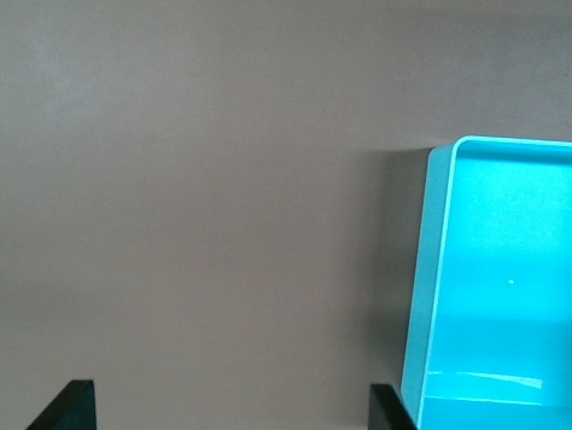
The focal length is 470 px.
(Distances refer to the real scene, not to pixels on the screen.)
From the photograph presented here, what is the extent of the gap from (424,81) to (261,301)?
30.6cm

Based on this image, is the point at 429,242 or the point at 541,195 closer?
the point at 429,242

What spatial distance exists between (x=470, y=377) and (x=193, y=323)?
338 mm

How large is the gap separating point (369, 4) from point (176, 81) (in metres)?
0.223

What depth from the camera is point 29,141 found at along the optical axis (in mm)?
519

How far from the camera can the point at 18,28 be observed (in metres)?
0.500

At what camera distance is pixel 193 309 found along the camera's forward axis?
0.549 metres

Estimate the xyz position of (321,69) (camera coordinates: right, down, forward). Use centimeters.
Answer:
(3.8, -15.8, 51.0)

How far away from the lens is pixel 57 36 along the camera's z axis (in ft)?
1.648

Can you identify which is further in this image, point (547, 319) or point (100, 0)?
point (547, 319)

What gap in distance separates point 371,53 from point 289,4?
102 millimetres

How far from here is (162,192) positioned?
1.734 ft

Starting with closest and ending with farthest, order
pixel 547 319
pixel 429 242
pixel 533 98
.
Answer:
pixel 429 242 < pixel 533 98 < pixel 547 319

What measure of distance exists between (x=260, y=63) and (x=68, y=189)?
26.1 centimetres

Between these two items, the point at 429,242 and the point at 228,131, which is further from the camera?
the point at 228,131

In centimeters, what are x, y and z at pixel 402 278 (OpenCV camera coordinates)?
(13.4, 7.4, 54.5)

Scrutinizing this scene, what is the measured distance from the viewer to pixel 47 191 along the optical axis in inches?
20.76

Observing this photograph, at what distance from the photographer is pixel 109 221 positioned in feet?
1.748

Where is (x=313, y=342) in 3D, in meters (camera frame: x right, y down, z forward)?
(0.032, 0.152, 0.557)

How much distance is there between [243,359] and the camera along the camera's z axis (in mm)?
559

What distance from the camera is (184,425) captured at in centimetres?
57.2

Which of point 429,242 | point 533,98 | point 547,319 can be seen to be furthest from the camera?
point 547,319

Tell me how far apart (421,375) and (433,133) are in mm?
256
